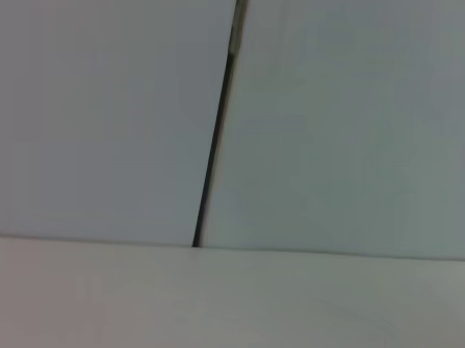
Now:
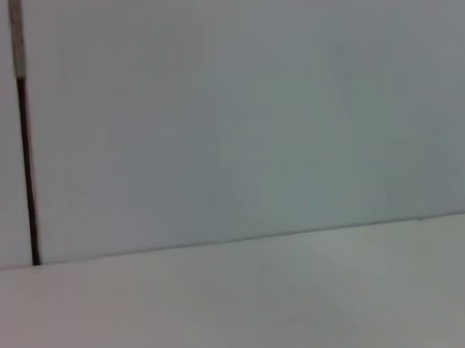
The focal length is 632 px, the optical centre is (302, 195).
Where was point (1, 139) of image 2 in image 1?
[196, 115]
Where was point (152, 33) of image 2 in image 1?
[373, 28]
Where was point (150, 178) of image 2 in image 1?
[327, 179]
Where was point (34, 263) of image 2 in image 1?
[194, 245]
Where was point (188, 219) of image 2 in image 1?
[352, 228]
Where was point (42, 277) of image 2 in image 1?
[201, 262]
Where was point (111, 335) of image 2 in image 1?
[270, 341]
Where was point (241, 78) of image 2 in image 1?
[449, 90]
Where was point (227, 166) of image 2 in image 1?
[406, 180]
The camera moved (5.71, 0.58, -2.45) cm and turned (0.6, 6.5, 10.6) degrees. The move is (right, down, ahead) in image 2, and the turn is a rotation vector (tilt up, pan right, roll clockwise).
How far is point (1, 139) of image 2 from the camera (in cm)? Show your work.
In image 1: (196, 115)
Lens distortion: small
Without the rotation = (196, 115) rotated by (-0.6, -6.5, -10.6) degrees = (108, 148)
Shift in x = 108 − 1 = 107 px
Pixels from centre = 108 − 302 = -194 px
Depth = (focal length × move right − pixels from centre × move ahead) ÷ shift = (632 × 5.71 − (-194) × (-2.45)) ÷ 107 = (3608.72 − 475.3) ÷ 107 = 3133.42 ÷ 107 = 29.3 cm
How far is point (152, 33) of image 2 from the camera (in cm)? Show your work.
In image 1: (373, 28)
Lens distortion: small
Without the rotation = (373, 28) rotated by (-0.6, -6.5, -10.6) degrees = (270, 32)
Shift in x = 270 − 152 = 118 px
Pixels from centre = 270 − 302 = -32 px
Depth = (focal length × move right − pixels from centre × move ahead) ÷ shift = (632 × 5.71 − (-32) × (-2.45)) ÷ 118 = (3608.72 − 78.4) ÷ 118 = 3530.32 ÷ 118 = 29.9 cm
